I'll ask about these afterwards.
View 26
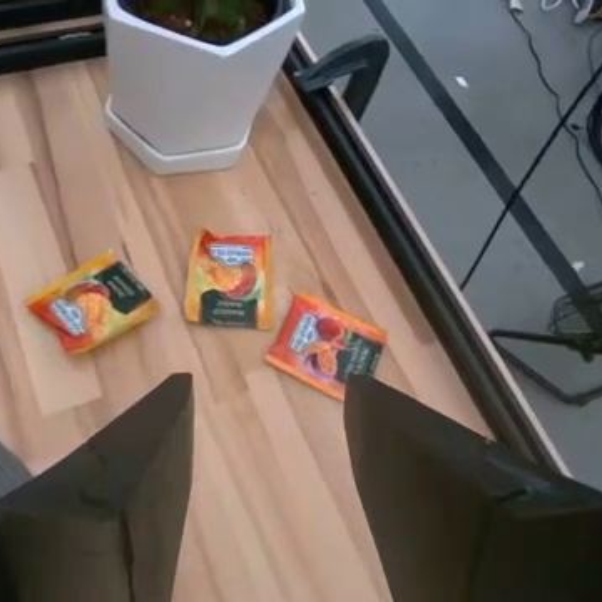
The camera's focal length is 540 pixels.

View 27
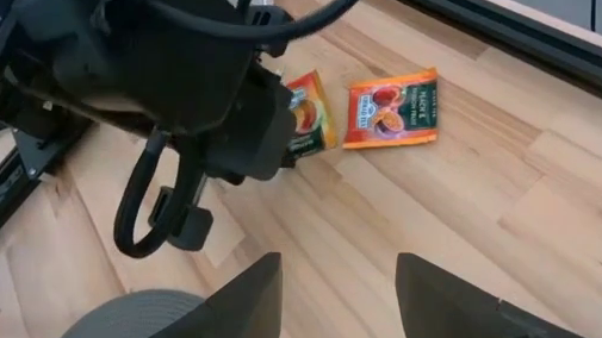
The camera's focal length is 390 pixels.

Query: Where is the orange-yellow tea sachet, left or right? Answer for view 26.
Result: left
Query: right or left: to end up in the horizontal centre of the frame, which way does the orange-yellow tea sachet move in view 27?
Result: left
